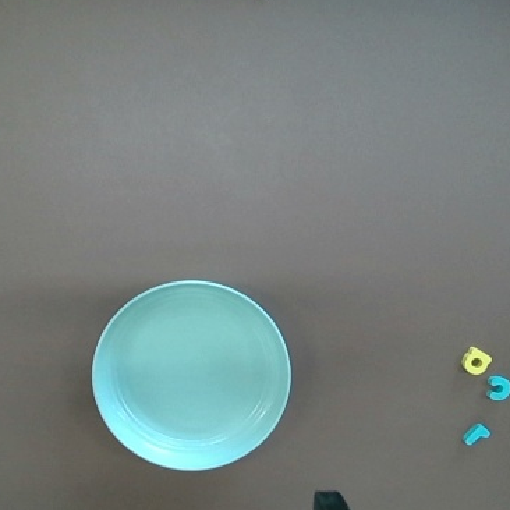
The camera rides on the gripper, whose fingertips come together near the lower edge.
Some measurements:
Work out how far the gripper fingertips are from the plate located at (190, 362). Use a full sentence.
The distance separating the plate located at (190, 362) from the fingertips is 393mm.
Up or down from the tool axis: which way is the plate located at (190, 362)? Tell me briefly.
The gripper should go down.
